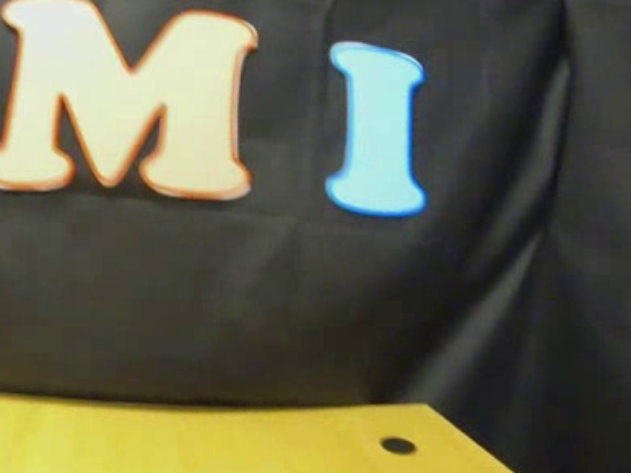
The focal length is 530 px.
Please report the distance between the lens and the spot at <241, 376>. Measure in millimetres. about 701 mm
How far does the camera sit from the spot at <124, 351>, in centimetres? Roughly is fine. about 63 cm
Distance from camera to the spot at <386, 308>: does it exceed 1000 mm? no
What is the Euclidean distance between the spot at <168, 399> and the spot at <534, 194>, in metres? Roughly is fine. about 0.73 m
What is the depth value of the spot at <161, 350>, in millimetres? about 653 mm
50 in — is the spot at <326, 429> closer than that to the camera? yes
